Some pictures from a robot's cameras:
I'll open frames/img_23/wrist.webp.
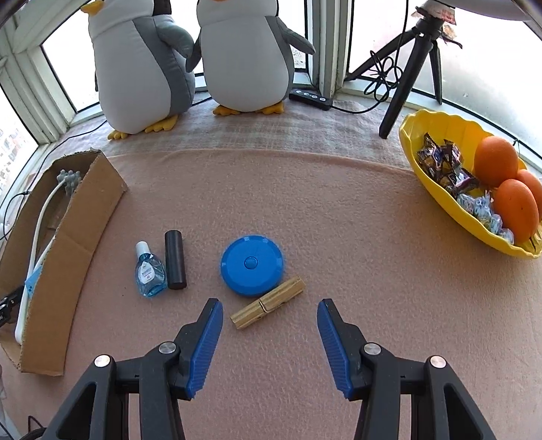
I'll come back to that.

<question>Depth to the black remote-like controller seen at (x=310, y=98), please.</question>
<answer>Looks like 31 cm.</answer>
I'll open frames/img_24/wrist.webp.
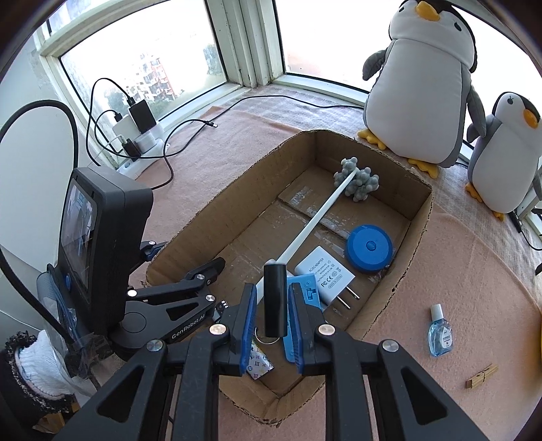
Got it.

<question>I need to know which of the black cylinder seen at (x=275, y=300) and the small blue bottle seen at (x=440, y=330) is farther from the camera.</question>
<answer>My answer is the small blue bottle.</answer>
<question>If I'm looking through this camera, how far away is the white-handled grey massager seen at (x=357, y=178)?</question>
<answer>The depth is 20 cm.</answer>
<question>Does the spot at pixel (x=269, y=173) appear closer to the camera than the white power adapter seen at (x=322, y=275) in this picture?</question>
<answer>No.</answer>
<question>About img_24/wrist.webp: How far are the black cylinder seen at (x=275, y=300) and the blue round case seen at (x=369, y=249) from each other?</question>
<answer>I'd say 12 cm.</answer>
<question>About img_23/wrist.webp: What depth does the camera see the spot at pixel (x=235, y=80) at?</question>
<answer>I'd say 26 cm.</answer>
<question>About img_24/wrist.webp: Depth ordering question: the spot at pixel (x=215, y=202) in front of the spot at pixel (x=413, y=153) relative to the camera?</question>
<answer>Yes.</answer>
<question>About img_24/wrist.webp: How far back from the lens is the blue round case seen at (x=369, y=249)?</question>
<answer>About 19 cm from the camera.</answer>
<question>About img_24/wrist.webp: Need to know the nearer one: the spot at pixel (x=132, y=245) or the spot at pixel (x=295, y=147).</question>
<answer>The spot at pixel (x=132, y=245) is in front.</answer>
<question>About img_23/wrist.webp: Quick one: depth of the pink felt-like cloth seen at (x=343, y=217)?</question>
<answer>Depth: 21 cm.</answer>
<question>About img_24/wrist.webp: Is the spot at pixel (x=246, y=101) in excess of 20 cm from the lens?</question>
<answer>Yes.</answer>
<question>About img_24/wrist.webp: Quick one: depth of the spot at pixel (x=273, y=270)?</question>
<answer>Looks like 12 cm.</answer>
